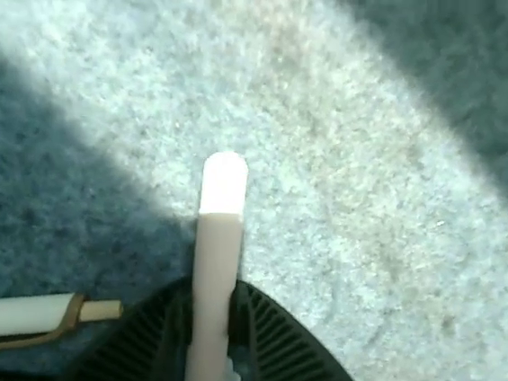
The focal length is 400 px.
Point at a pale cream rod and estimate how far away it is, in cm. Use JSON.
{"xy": [222, 207], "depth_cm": 10.7}
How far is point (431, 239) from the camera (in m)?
0.116
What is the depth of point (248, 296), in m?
0.112
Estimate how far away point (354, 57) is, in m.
0.100
